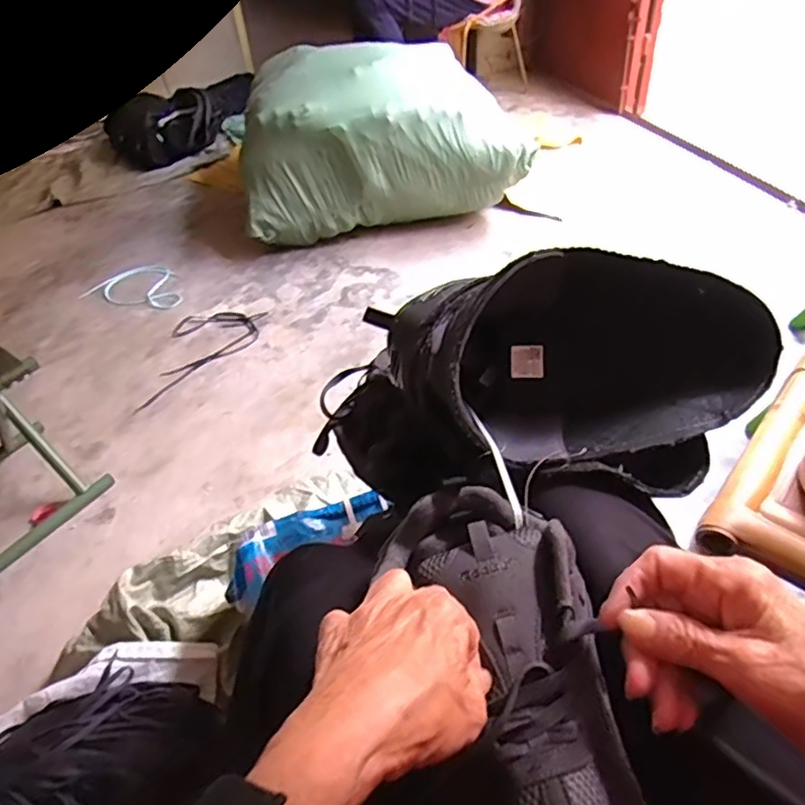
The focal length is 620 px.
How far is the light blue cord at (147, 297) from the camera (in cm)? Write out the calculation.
Opposite edges: (84, 292), (181, 301)
Physical size ≈ 25.8 cm
Apparent size = sqrt((181 - 84)^2 + (301 - 292)^2) = 97 px
Depth = focal length * physical size / apparent size = 620 * 25.8 / 97 = 164.9 cm
